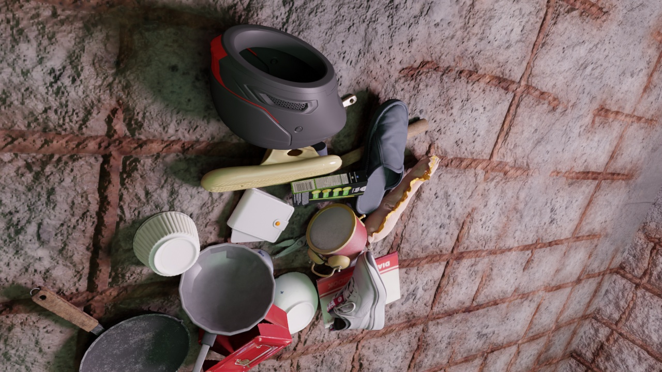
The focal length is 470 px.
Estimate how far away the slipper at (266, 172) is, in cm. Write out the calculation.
Opposite edges: (200, 181), (341, 160)
Actual span across the line of sight ~ 26.4 cm
Span in pixels = sqrt((341 - 200)**2 + (181 - 160)**2) = 143 px
Distance from the camera = focal length * actual span / span in pixels = 470 * 26.4 / 143 = 86.8 cm
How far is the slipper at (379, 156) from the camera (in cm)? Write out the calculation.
Opposite edges: (393, 98), (375, 210)
Actual span across the line of sight ~ 23.9 cm
Span in pixels = sqrt((393 - 375)**2 + (210 - 98)**2) = 113 px
Distance from the camera = focal length * actual span / span in pixels = 470 * 23.9 / 113 = 99.4 cm
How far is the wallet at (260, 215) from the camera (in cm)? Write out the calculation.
Opposite edges: (230, 215), (292, 215)
Actual span across the line of sight ~ 12.3 cm
Span in pixels = 292 - 230 = 62 px
Distance from the camera = focal length * actual span / span in pixels = 470 * 12.3 / 62 = 93.2 cm
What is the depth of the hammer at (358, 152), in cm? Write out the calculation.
Opposite edges: (342, 162), (428, 122)
Actual span across the line of sight ~ 20.9 cm
Span in pixels = sqrt((428 - 342)**2 + (162 - 122)**2) = 95 px
Distance from the camera = focal length * actual span / span in pixels = 470 * 20.9 / 95 = 103.4 cm
